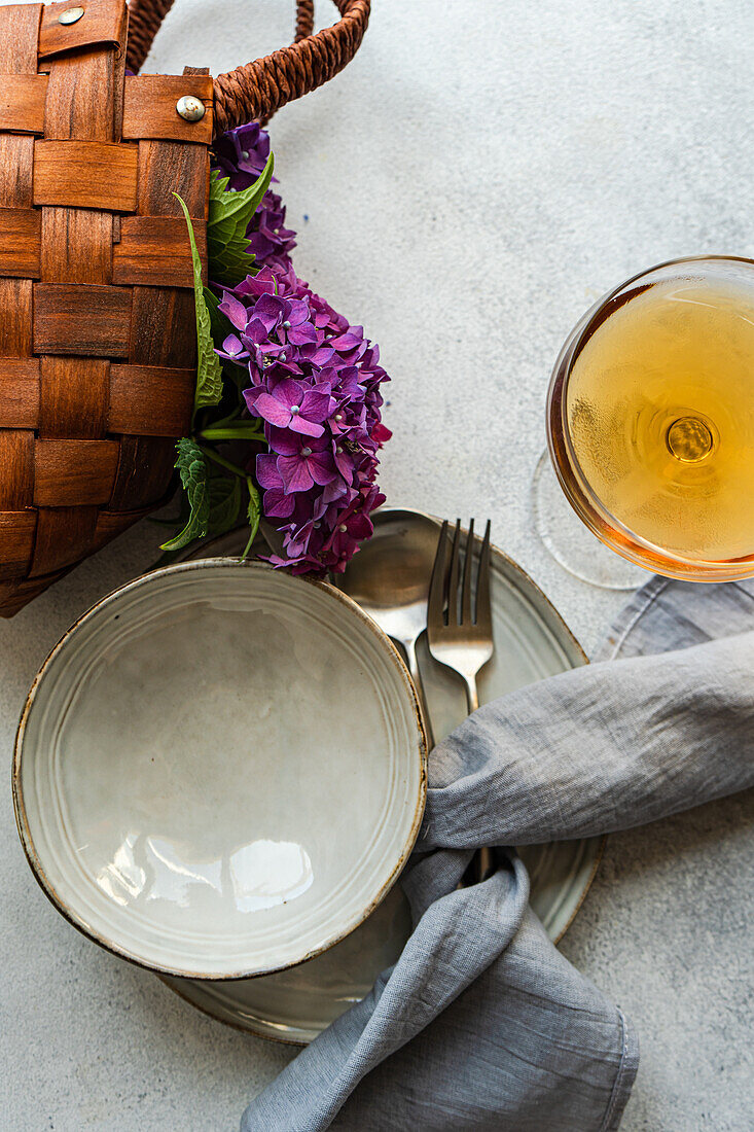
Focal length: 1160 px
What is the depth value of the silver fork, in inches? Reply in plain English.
I'd say 17.5 inches.
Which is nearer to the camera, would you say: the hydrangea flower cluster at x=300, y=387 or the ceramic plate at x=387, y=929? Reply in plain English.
The hydrangea flower cluster, I think.
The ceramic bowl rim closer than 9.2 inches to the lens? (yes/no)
no
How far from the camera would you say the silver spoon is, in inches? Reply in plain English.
17.7 inches.
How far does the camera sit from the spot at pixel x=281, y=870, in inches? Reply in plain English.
It's about 17.5 inches away.
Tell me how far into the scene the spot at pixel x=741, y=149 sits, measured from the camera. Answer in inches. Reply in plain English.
The depth is 19.3 inches.
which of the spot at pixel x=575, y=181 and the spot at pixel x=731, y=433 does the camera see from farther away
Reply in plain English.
the spot at pixel x=575, y=181
